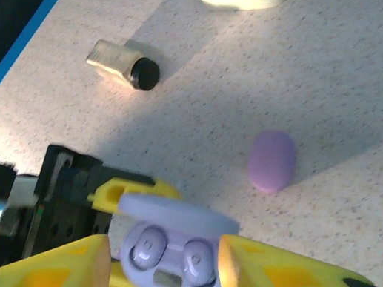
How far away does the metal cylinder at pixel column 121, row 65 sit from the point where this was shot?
37.8 cm
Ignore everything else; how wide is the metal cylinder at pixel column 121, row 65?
4.6 cm
